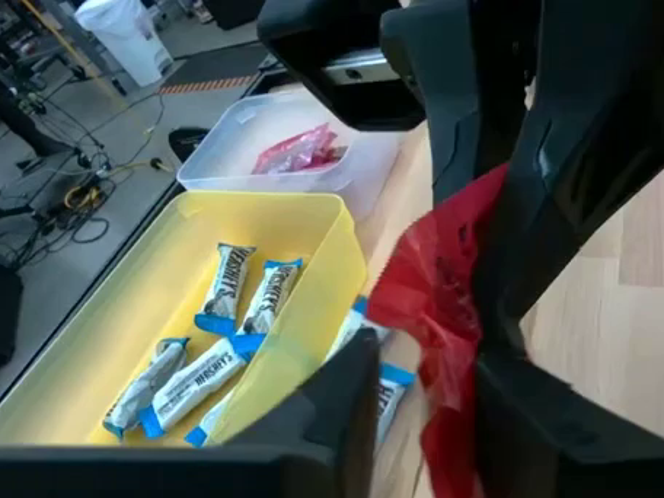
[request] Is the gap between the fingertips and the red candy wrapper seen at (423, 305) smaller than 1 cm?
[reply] No
